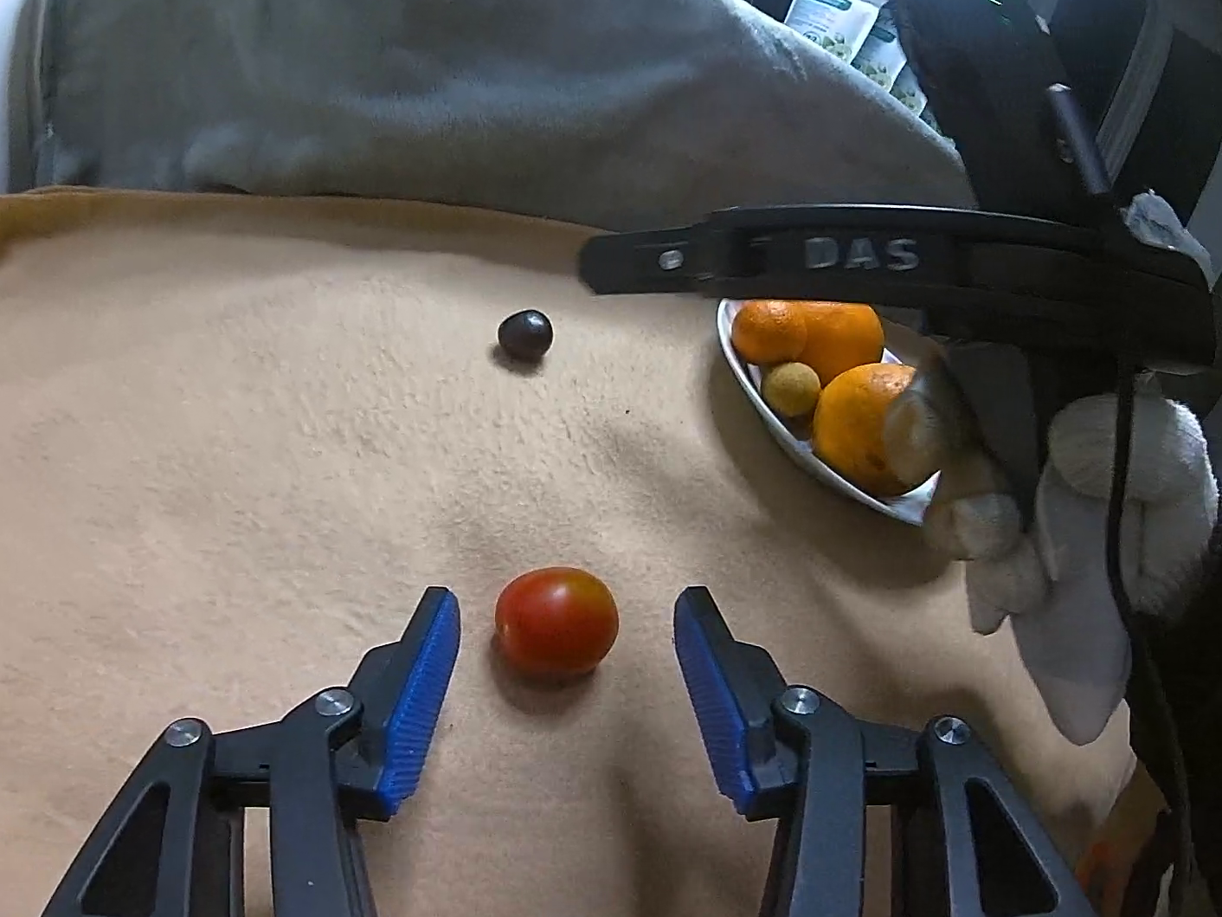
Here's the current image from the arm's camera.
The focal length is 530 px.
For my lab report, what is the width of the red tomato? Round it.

3 cm.

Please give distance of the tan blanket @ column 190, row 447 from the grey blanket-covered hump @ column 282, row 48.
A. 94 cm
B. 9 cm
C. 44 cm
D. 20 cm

D.

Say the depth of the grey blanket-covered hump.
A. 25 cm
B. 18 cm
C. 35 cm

B.

